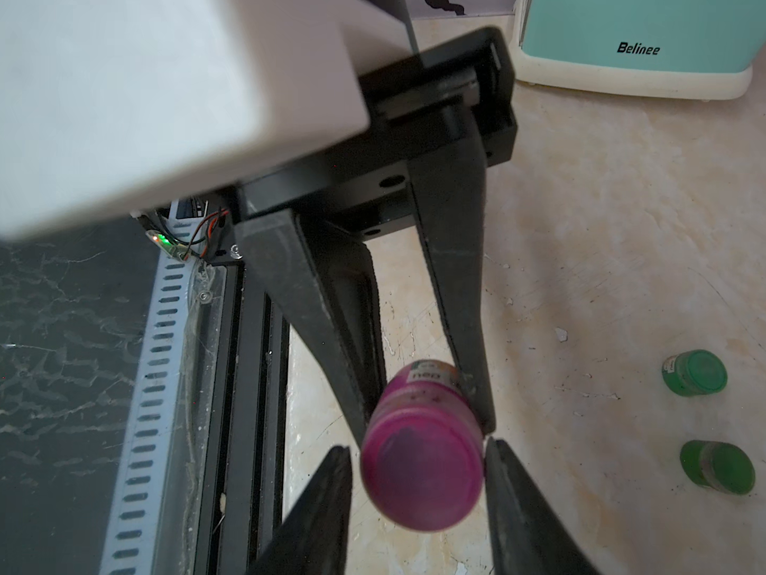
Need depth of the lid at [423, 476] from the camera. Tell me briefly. In camera coordinates, the lid at [423, 476] has a depth of 9.3cm.
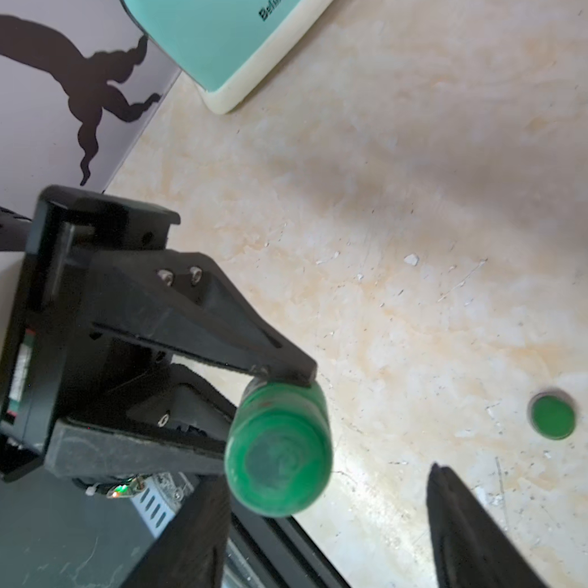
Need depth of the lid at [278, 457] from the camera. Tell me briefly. In camera coordinates, the lid at [278, 457] has a depth of 11.7cm.
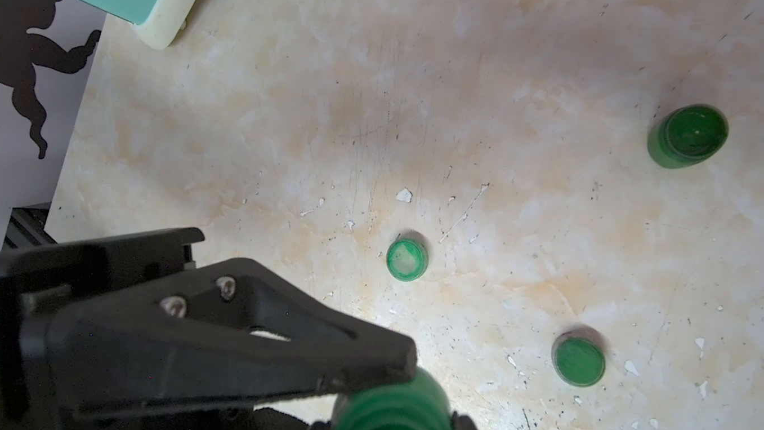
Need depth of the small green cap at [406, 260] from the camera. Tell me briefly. In camera coordinates, the small green cap at [406, 260] has a depth of 31.0cm.
